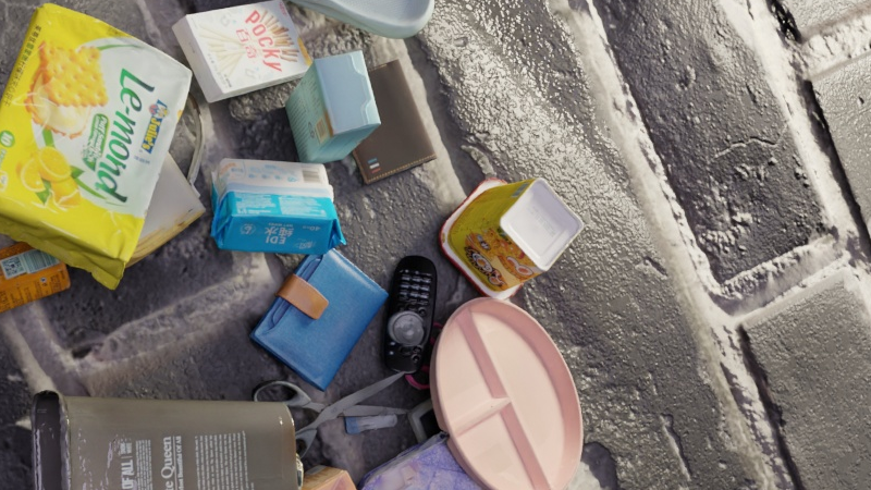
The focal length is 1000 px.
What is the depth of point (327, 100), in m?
0.989
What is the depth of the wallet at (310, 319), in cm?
106.8
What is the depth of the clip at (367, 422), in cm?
108.3
